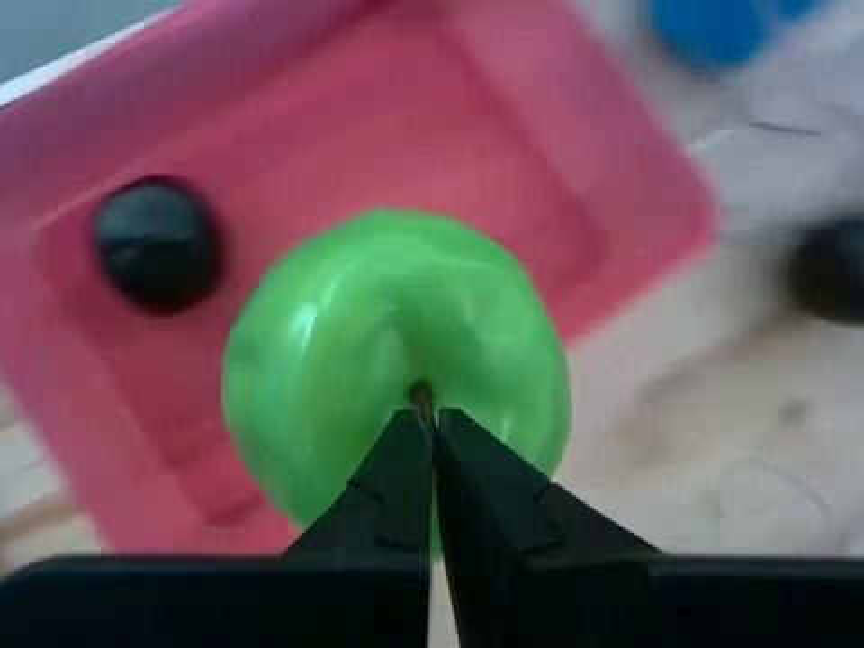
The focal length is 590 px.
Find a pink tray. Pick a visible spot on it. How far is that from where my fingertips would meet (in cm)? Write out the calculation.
Where the fingertips would meet: at (433, 431), depth ≈ 11.0 cm
Pink tray: at (332, 108), depth ≈ 28.1 cm
Forward = object depth − fingertip depth = 28.1 − 11.0 = 17.1 cm
Right of the fingertips ≈ -3.3 cm
Down from the fingertips ≈ -12.5 cm
Distance = √(forward² + right² + down²) = √(17.1² + (-3.3)² + (-12.5)²) = 21.4 cm
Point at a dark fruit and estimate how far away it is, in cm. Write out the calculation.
Location: (155, 233)
Opposite edges: (145, 180), (170, 314)
Size in pixels = √((170 − 145)² + (314 − 180)²) = 136 px
True size ≈ 5.3 cm
Distance = focal length × true size / size in pixels = 590 × 5.3 / 136 = 23.0 cm
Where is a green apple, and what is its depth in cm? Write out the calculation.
Location: (396, 305)
Opposite edges: (223, 392), (552, 322)
Size in pixels = √((552 − 223)² + (392 − 322)²) = 336 px
True size ≈ 6.8 cm
Distance = focal length × true size / size in pixels = 590 × 6.8 / 336 = 11.9 cm
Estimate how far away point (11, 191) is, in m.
0.24
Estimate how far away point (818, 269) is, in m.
0.26
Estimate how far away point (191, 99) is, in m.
0.26
